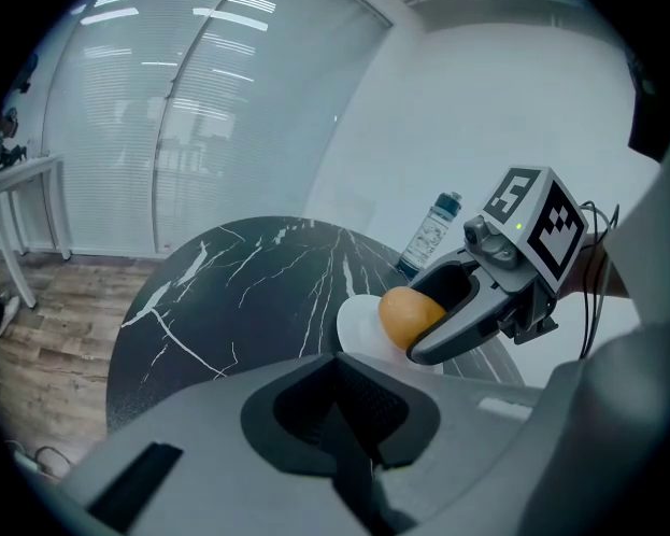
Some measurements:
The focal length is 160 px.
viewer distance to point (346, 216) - 109.6 cm
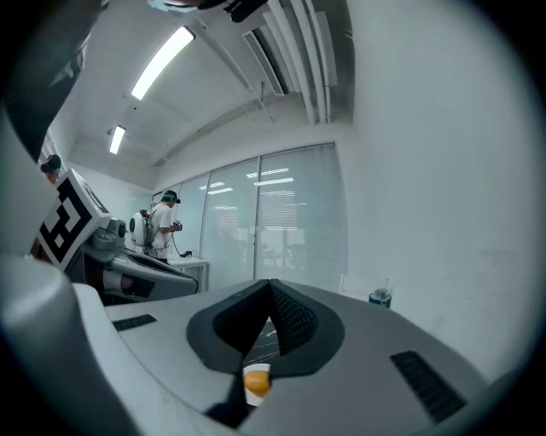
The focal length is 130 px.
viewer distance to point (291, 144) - 163.0 cm
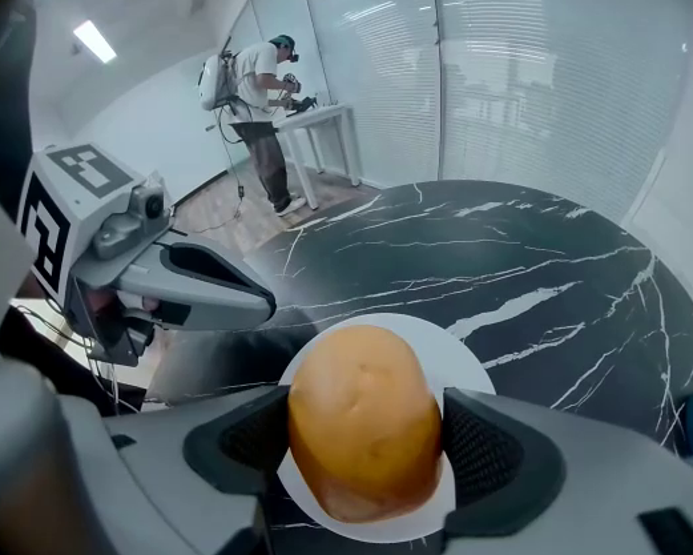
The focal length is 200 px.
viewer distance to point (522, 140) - 63.8 cm
